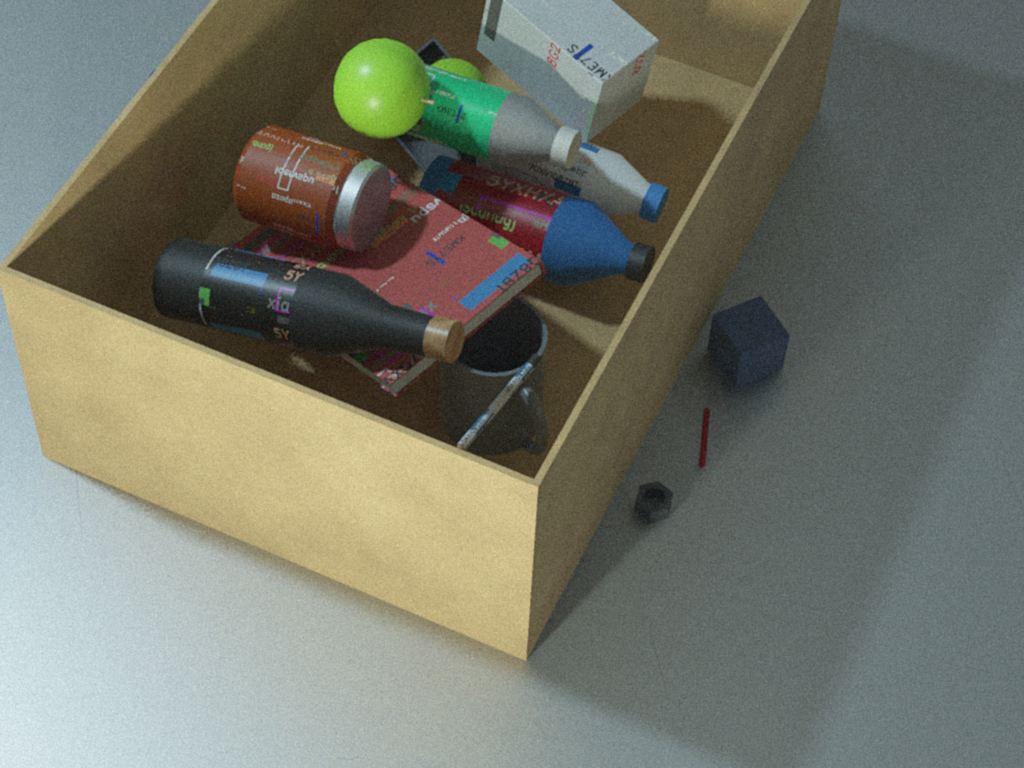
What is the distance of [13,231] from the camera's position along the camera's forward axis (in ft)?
5.878

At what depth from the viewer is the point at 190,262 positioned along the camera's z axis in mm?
1591

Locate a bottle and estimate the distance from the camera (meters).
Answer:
[291,304], 1.554 meters

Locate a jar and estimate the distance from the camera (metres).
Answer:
(311, 189), 1.614 metres

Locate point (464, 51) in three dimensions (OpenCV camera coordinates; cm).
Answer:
(-4.1, -28.9, 192.4)

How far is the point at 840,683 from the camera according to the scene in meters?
1.565

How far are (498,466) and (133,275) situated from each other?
1.376ft

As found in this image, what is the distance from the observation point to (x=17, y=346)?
5.092 ft

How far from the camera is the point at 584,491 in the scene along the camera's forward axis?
1541mm

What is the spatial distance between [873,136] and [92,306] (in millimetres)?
735

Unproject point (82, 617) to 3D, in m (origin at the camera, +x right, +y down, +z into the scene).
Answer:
(-0.307, 0.167, 1.579)

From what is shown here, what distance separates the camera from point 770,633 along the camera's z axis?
1.588m

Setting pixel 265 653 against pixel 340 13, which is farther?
pixel 340 13

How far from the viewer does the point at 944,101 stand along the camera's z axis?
6.262 feet

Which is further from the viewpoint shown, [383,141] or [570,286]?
[383,141]

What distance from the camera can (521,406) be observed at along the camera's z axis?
1.631 meters

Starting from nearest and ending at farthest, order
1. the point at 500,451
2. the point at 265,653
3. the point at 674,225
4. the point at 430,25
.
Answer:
the point at 265,653 < the point at 500,451 < the point at 674,225 < the point at 430,25

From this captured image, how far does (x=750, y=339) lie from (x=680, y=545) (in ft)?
0.574

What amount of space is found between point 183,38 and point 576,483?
1.456ft
